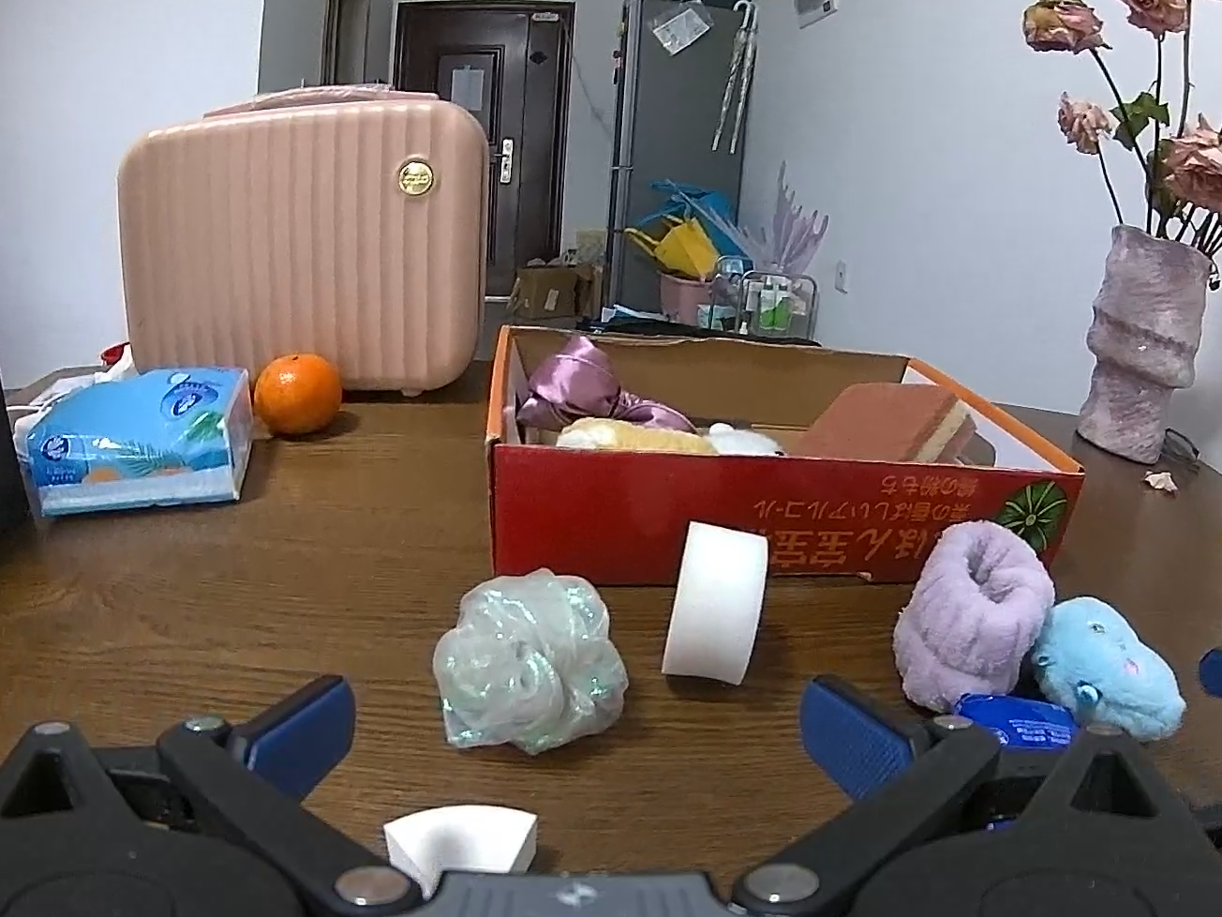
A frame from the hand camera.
Figure out the length of the white foam roll at [722, 575]. Roughly is fine.
approx. 0.05m
In this picture, how far from the camera is the pink suitcase at [321, 218]? Roughly is fine.
approx. 0.46m
How far is the purple satin bow at [576, 383] away from the pink suitcase at [321, 218]? Roughly is fine.
approx. 0.24m
Distance, the lilac fuzzy slipper at [967, 629] to the red cardboard box at [608, 519]? Roughly is fine.
approx. 0.16m
I'd like to know the width of the white foam roll at [722, 575]. Roughly is fine.
approx. 0.03m
